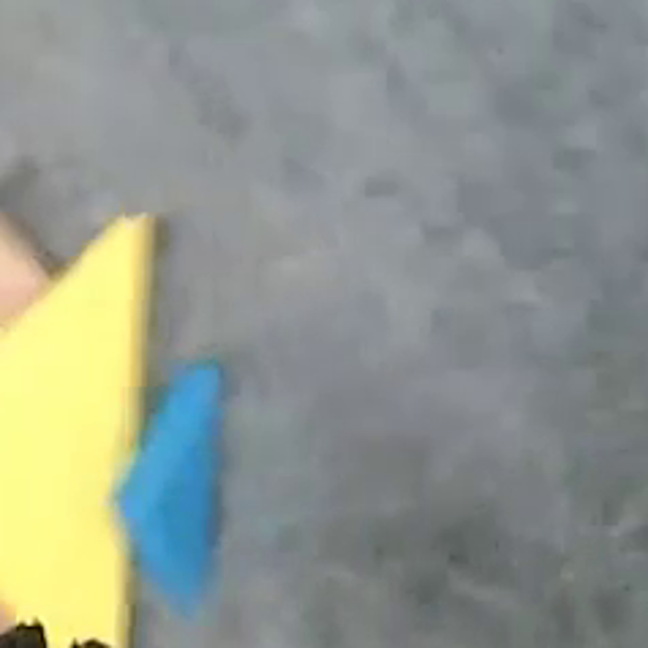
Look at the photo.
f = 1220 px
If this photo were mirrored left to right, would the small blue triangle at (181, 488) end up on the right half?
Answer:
yes
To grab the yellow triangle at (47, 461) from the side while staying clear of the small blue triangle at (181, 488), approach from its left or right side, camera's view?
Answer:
left
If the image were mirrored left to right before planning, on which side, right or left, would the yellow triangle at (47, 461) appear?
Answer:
right
